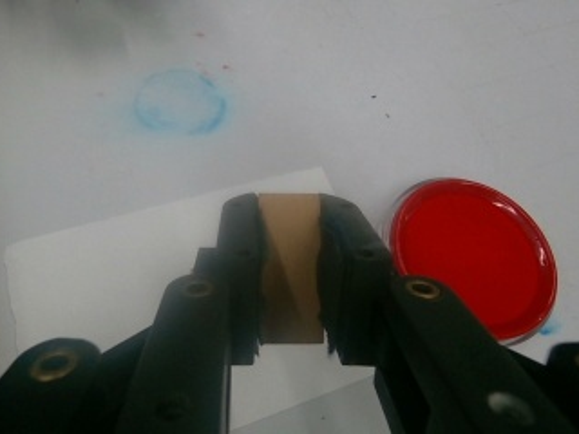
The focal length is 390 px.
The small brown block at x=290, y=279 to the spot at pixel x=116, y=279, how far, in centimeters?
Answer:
10.0 cm.
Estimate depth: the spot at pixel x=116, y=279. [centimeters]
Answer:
16.3 cm.
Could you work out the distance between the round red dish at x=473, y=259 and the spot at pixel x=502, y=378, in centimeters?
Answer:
14.0 cm.
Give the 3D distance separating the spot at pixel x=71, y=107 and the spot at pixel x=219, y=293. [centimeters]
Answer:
17.5 cm.
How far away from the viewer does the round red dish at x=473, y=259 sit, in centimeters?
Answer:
18.4 cm.
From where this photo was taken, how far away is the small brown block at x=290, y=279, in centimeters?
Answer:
9.7 cm.
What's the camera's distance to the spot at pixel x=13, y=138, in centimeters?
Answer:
18.1 cm.
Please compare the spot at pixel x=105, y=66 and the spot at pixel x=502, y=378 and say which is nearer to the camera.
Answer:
The spot at pixel x=502, y=378.
